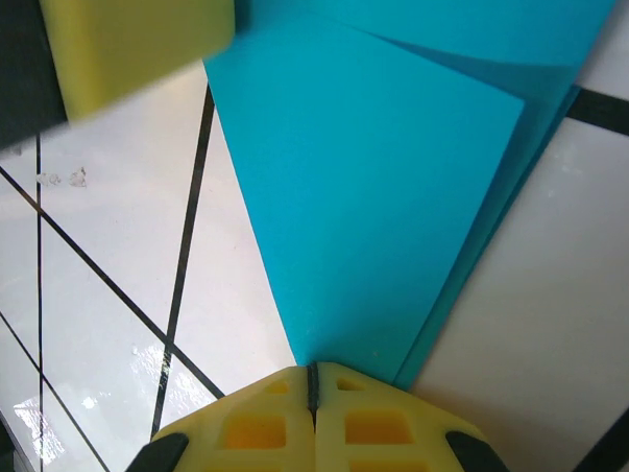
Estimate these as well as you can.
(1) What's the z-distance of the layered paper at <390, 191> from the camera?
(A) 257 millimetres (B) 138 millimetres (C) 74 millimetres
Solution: C
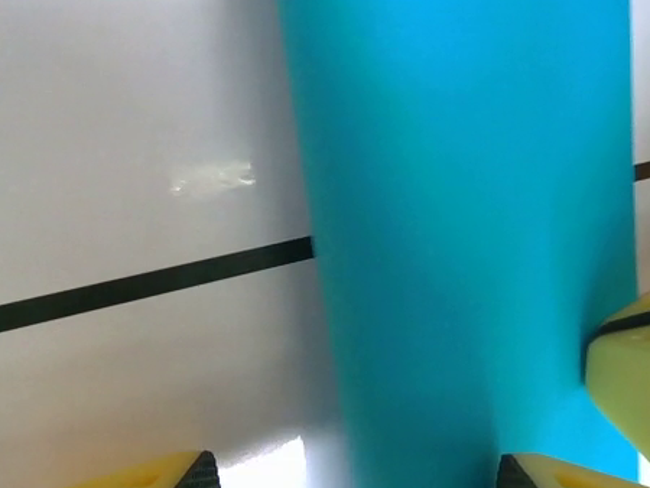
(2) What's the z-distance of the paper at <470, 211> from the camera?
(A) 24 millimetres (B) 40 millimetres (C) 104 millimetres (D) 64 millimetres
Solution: C
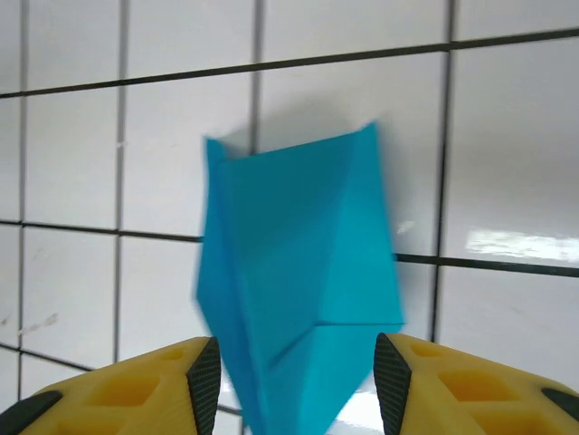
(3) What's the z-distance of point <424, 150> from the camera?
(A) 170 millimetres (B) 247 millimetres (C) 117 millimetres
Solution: A
